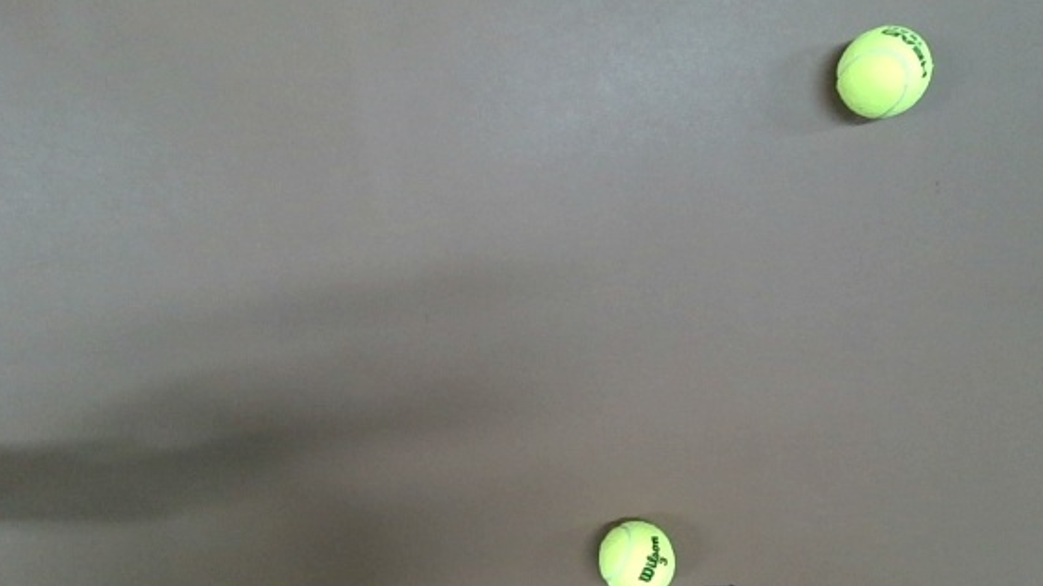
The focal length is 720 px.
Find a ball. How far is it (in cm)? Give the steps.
Location: (883, 69)
Endpoints: (870, 32), (897, 112)
Apparent span = sqrt((897 - 870)^2 + (112 - 32)^2) = 84 px
True span ≈ 6.3 cm
Distance = focal length * true span / apparent span = 720 * 6.3 / 84 = 54.0 cm
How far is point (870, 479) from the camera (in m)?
0.666
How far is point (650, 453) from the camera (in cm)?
65.8
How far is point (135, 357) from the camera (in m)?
0.632
